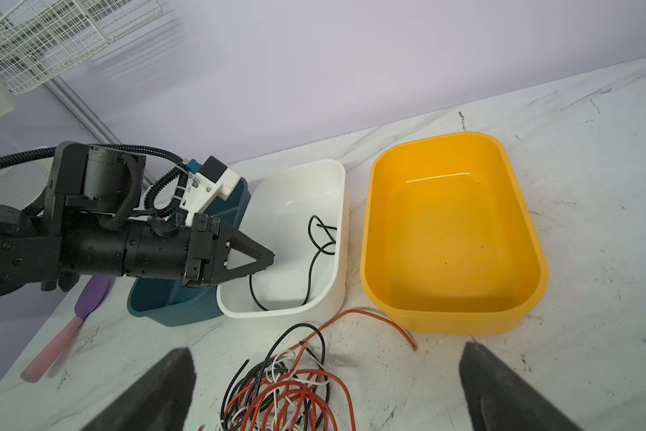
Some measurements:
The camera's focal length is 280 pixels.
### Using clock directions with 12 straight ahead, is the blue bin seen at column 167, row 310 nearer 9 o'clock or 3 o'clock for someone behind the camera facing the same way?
9 o'clock

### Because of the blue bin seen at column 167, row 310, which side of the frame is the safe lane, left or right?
right

